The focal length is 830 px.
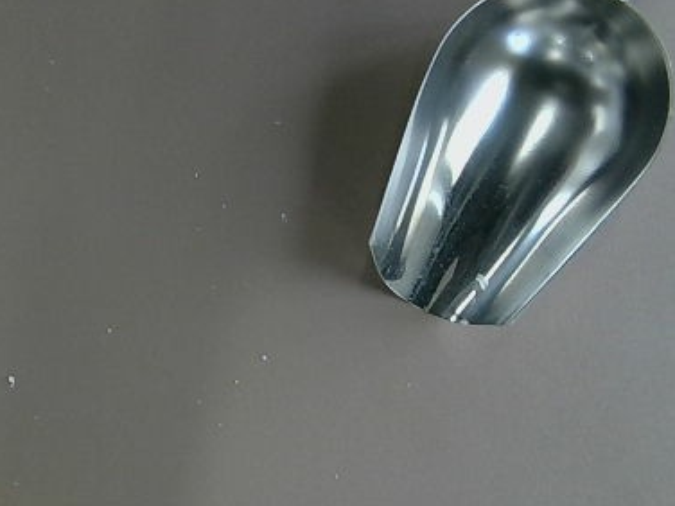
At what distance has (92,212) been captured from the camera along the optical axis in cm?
37.0

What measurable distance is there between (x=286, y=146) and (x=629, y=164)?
145 millimetres

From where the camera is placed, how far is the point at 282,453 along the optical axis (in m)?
0.37

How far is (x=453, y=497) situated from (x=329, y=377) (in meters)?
0.08

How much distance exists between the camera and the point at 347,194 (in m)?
0.37

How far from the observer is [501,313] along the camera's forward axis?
353 millimetres

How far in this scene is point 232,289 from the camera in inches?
14.57

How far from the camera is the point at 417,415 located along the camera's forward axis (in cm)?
37.1

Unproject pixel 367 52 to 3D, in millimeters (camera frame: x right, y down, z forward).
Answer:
(13, -90, 373)

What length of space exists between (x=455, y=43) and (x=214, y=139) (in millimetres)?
113

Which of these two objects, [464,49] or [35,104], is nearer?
[464,49]

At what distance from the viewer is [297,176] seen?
1.219 feet

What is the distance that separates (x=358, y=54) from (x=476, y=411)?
0.552ft

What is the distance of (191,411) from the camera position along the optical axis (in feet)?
1.21

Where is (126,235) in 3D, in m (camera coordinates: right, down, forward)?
(-0.095, -0.008, 0.370)

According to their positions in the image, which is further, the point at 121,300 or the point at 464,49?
the point at 121,300

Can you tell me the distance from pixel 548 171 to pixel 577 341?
0.08 metres

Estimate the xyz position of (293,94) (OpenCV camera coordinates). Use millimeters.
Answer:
(-20, -71, 372)

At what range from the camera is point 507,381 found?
372 millimetres

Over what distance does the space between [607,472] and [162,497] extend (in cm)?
19.8
